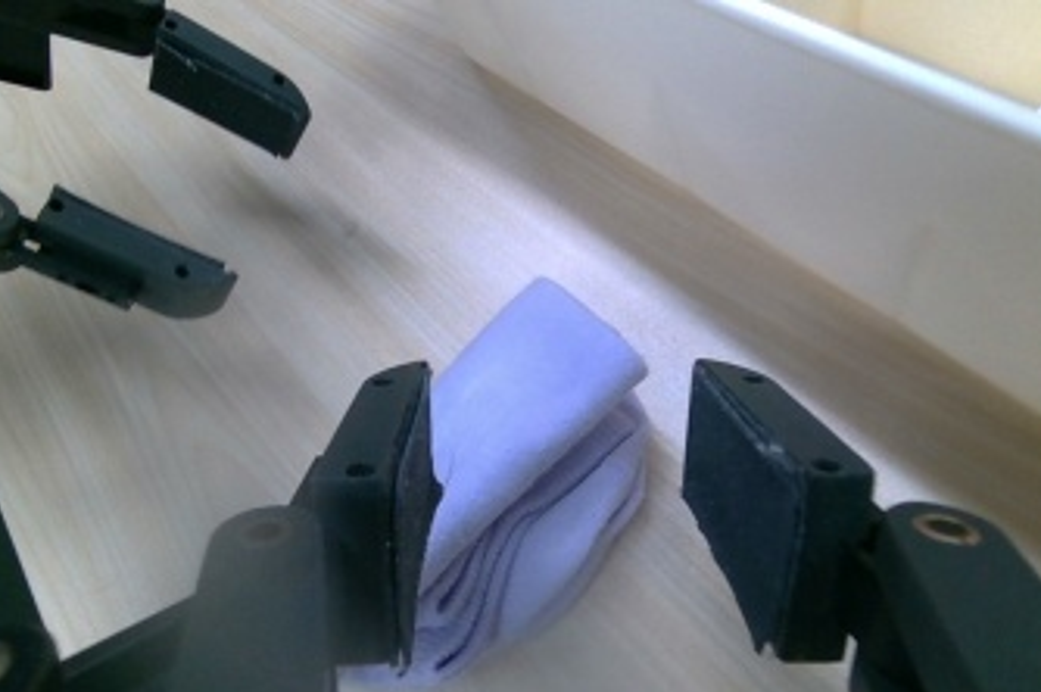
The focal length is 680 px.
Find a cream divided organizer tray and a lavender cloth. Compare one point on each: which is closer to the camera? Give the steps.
Cream divided organizer tray: pixel (921, 135), depth: about 9.0 cm
Lavender cloth: pixel (540, 428), depth: about 13.3 cm
Compare the depths: 9.0 < 13.3
Answer: cream divided organizer tray
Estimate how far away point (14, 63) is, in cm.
17.4
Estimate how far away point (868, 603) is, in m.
0.070
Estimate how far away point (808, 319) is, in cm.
15.5
